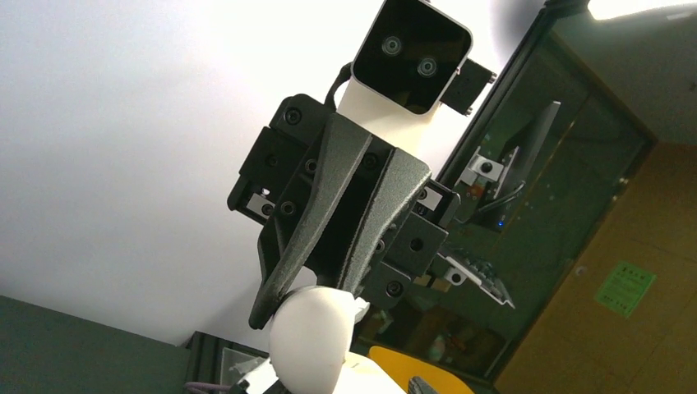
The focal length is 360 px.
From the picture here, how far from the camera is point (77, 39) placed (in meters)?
0.505

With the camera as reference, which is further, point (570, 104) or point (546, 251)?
point (546, 251)

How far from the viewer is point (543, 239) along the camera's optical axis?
10.782 ft

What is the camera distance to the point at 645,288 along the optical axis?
3110 millimetres

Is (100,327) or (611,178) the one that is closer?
(100,327)

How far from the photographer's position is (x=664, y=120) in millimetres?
3123

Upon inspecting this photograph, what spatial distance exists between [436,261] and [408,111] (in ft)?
2.301

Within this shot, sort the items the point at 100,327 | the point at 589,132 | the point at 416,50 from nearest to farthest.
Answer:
the point at 416,50
the point at 100,327
the point at 589,132

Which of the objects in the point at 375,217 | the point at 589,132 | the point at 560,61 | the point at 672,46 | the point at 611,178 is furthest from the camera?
the point at 611,178

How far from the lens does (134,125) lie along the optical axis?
21.61 inches

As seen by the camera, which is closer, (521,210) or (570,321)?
(521,210)

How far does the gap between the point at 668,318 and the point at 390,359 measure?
3345mm

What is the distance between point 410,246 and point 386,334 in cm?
312.7

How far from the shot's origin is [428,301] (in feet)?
10.229

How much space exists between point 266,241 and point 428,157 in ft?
2.044

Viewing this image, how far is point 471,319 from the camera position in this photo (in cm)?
332.3

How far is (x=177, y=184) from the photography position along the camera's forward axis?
1.933 feet

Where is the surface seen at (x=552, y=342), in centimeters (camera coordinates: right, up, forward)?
(193.7, -137.6, 341.0)

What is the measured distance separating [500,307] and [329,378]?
146.65 inches

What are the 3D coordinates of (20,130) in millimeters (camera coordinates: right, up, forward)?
(-476, 101, 510)

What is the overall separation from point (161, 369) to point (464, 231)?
2746 millimetres

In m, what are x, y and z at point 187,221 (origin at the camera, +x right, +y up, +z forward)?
(-0.280, -0.036, 0.609)

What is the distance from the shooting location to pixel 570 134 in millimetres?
3030
